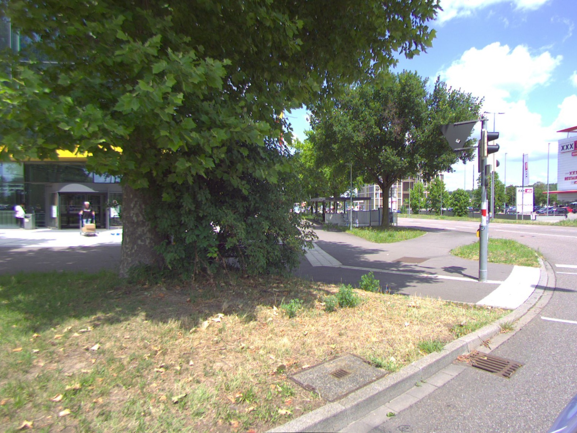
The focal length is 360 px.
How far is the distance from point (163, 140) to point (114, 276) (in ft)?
10.4

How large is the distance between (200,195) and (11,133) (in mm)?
2124

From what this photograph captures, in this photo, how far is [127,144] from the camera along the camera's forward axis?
450 centimetres

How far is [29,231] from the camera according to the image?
22.7m

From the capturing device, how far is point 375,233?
21742 millimetres

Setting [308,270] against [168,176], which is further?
[308,270]

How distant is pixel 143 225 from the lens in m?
5.92

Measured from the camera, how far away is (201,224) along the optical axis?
5.33 metres

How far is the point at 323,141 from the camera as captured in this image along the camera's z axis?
2469 cm

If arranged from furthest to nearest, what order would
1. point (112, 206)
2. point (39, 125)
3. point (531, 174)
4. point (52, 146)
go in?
point (531, 174) → point (112, 206) → point (52, 146) → point (39, 125)

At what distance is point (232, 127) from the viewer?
447 centimetres

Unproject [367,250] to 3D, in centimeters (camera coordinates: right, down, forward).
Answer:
(310, 126, 1385)

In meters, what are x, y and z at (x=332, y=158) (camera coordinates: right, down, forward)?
(3.47, -4.36, 27.89)

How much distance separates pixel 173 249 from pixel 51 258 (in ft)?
34.4

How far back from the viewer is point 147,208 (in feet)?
18.4

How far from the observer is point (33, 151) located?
3.78 metres

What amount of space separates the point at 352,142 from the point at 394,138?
2719 millimetres

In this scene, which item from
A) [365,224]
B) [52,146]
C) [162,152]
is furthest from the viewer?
[365,224]

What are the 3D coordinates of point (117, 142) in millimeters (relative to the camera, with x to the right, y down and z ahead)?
(-2172, -910, 4661)

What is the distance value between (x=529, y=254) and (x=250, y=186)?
32.3 feet

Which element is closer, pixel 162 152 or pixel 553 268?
pixel 162 152

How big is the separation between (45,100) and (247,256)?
336cm

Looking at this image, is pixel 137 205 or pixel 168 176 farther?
pixel 137 205
